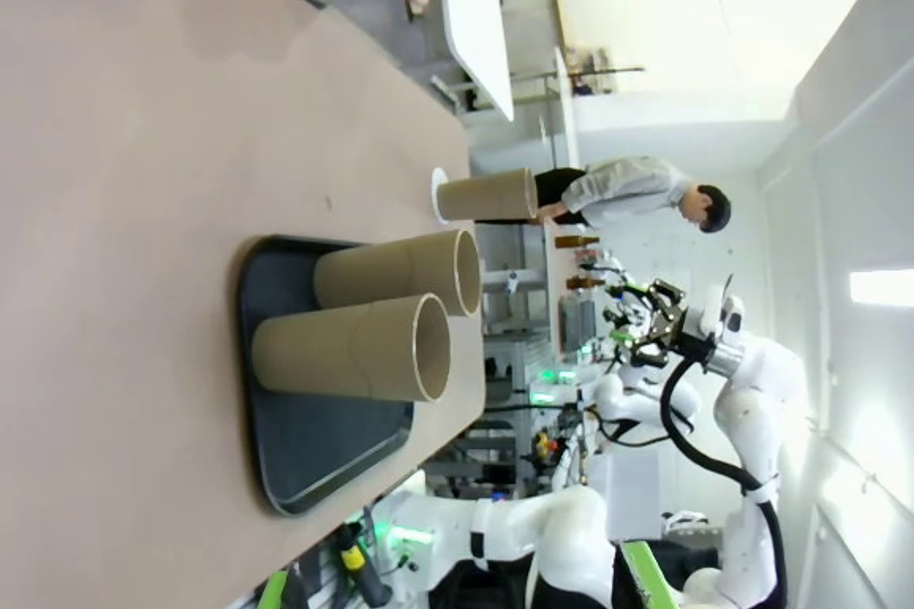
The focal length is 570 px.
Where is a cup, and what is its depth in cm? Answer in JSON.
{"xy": [438, 264], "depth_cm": 51.7}
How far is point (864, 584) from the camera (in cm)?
266.9
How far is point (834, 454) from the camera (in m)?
3.245
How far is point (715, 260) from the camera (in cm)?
441.0
